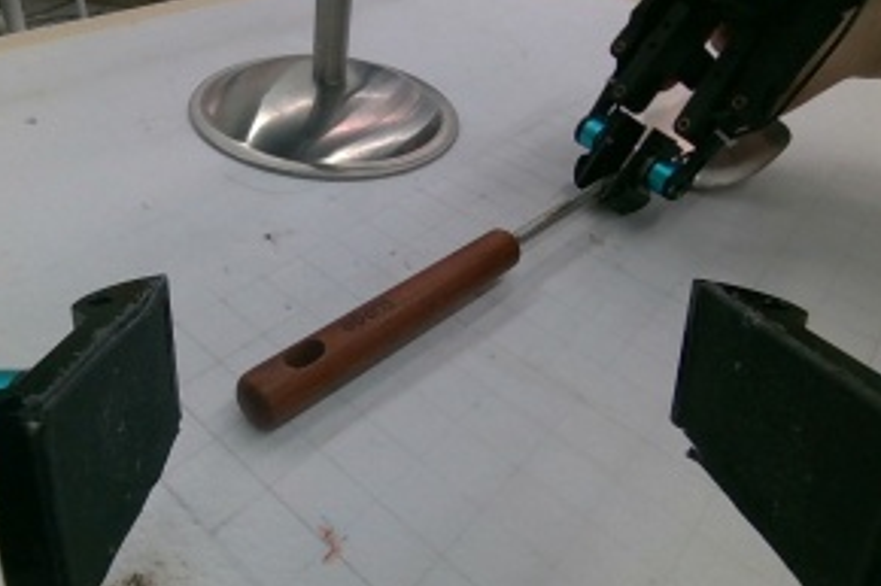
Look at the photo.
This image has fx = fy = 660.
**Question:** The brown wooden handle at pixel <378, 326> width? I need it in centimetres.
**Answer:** It measures about 2 centimetres.

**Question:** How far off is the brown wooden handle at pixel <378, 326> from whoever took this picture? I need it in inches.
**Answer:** Roughly 9 inches from the viewpoint.

